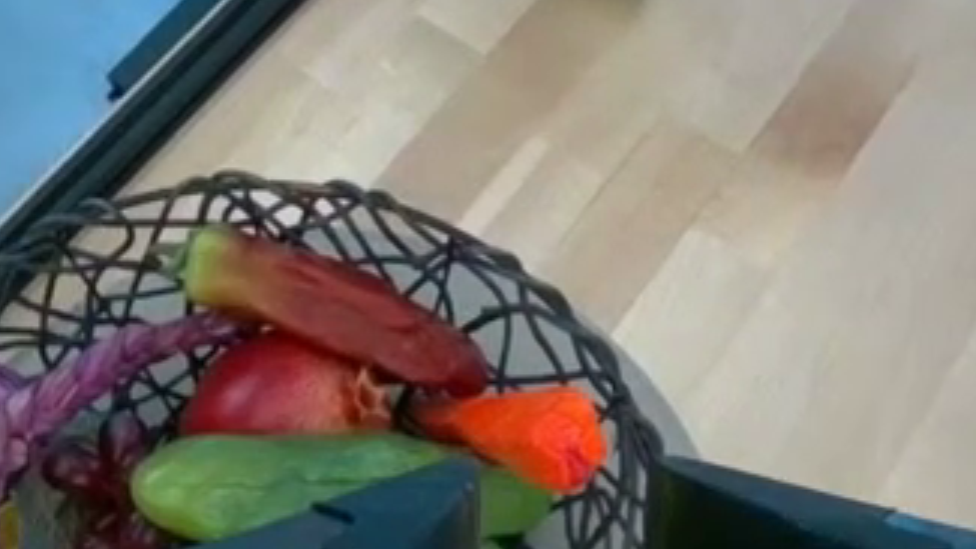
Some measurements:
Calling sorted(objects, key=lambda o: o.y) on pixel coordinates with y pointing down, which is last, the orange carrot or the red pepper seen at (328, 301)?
the orange carrot
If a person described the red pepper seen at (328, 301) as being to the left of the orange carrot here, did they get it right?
yes
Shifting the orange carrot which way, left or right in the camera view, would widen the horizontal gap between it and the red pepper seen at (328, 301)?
right
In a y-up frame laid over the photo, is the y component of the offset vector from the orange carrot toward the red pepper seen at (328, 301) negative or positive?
positive
